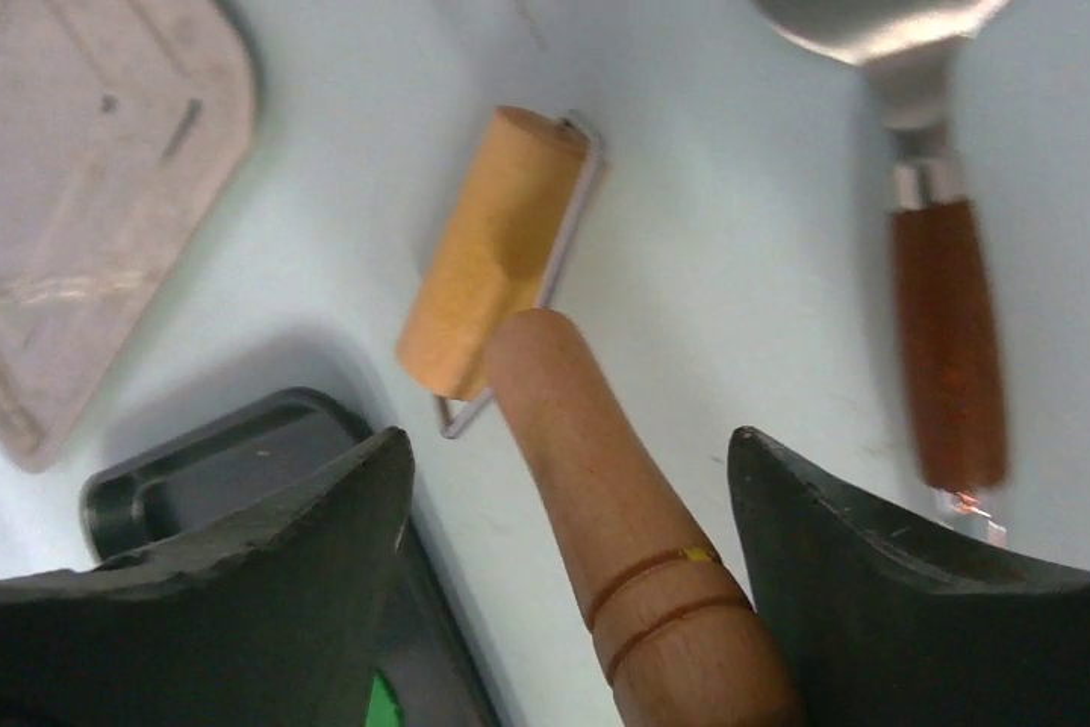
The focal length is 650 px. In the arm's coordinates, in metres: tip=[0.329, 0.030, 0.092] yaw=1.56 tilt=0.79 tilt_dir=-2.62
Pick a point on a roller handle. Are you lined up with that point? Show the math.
Roller handle: pixel (613, 515)
Spot straight below the gripper: (568, 442)
Gap right in the picture ≈ 0.023 m
Gap up in the picture ≈ -0.002 m
Picture right, in the arm's axes = (cos(yaw), sin(yaw)) = (cos(1.56), sin(1.56)) = (0.011, 1.000)
Picture up, in the arm's axes = (-sin(yaw), cos(yaw)) = (-1.000, 0.011)
Move = gap right × picture right + gap up × picture up = 0.023 × (0.011, 1.000) + (-0.002) × (-1.000, 0.011) = (0.002, 0.023) m
Goal = tip + move = (0.329, 0.030) + (0.002, 0.023) = (0.331, 0.053) m
Length of the move = √(0.002² + 0.023²) = 0.023 m
Lined up (within 0.02 m)? 0.023 ≥ 0.02, so no
